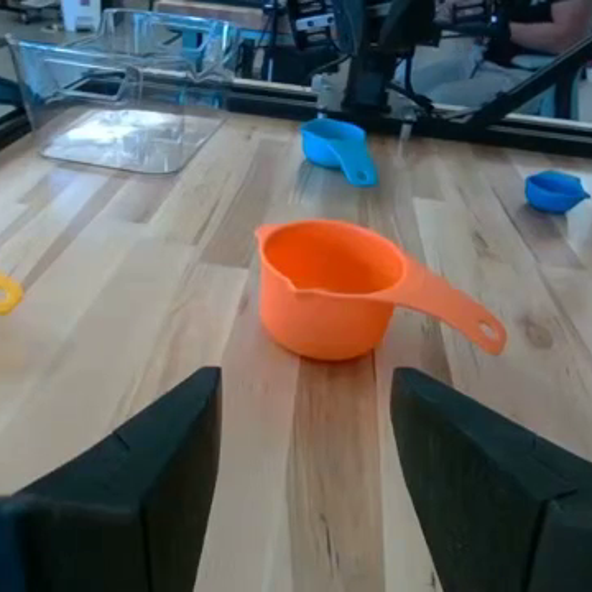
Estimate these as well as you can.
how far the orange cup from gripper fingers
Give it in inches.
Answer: 9.4 inches.
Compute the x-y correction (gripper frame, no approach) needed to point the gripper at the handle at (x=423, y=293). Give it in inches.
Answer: Right: 2.9 inches; down: 1.5 inches.
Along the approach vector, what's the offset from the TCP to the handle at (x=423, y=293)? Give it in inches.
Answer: 6.8 inches.
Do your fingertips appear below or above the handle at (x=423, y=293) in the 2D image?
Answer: Below.
